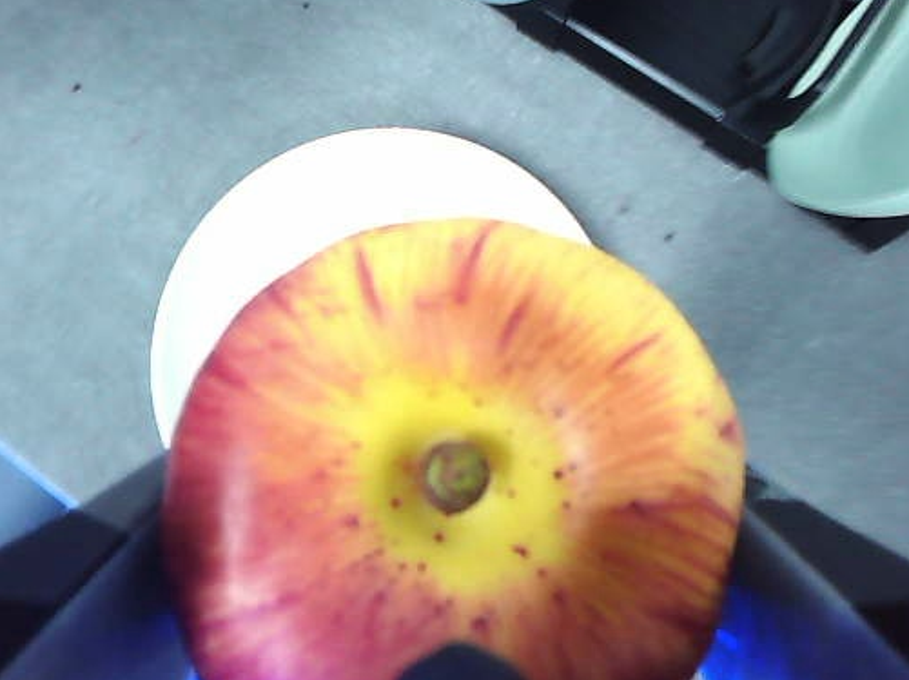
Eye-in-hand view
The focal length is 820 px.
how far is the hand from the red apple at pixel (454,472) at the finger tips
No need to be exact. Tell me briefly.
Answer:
Something like 47mm.
